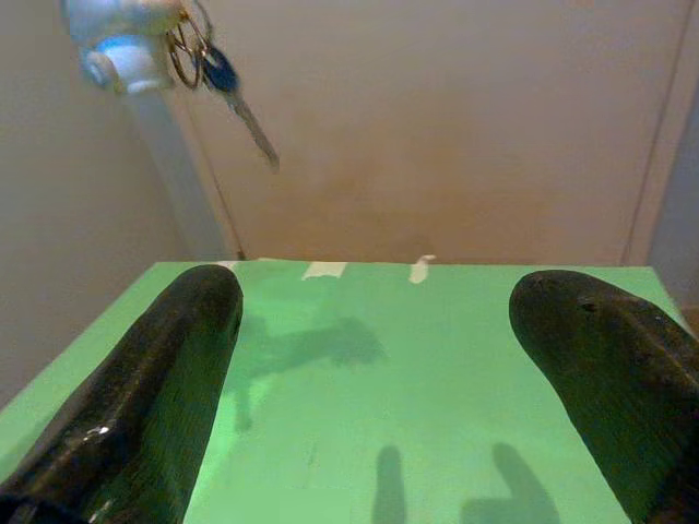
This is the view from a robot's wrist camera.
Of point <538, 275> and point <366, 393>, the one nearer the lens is point <538, 275>.
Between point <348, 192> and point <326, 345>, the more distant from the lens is point <348, 192>.
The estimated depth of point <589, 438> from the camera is 8 centimetres.
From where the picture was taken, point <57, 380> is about 44 centimetres away.
